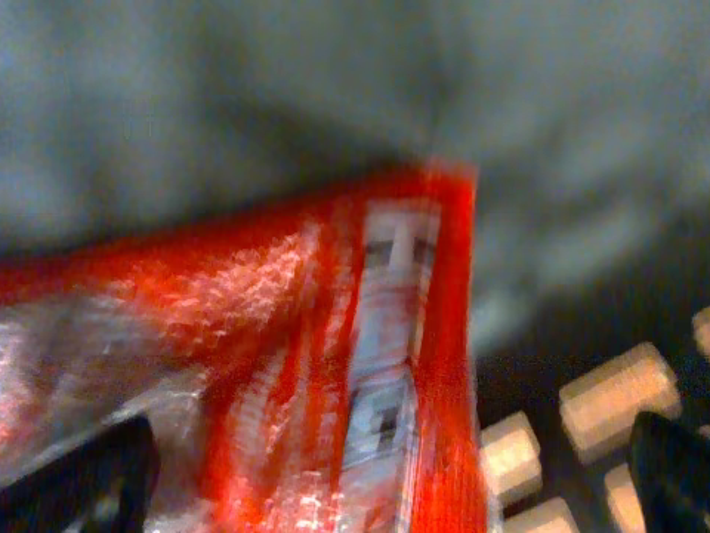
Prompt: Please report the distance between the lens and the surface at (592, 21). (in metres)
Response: 0.08 metres

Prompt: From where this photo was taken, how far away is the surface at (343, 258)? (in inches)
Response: 4 inches

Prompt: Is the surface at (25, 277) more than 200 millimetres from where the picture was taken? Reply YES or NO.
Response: NO

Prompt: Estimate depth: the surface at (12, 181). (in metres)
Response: 0.10 metres

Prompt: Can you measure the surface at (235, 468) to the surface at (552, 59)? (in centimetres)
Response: 10 centimetres

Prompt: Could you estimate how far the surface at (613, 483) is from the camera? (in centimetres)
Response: 11 centimetres

